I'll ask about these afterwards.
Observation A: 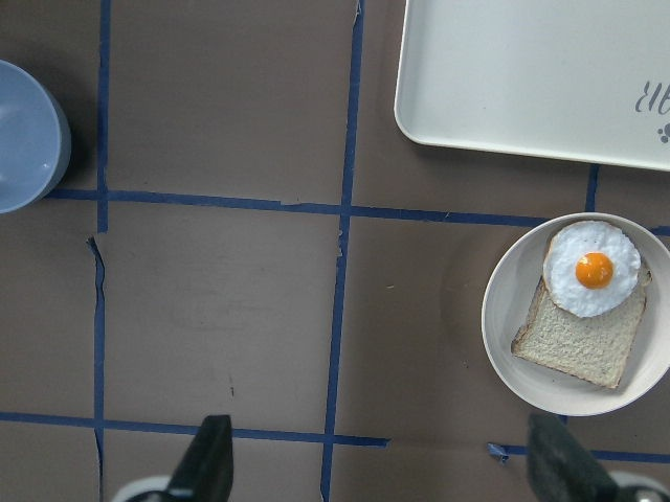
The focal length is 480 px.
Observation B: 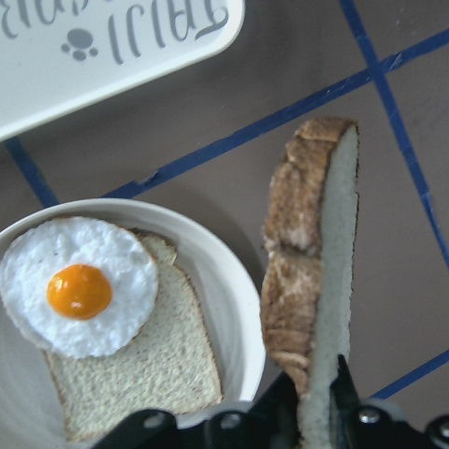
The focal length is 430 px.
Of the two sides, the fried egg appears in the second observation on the left.
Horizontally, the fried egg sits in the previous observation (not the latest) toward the right.
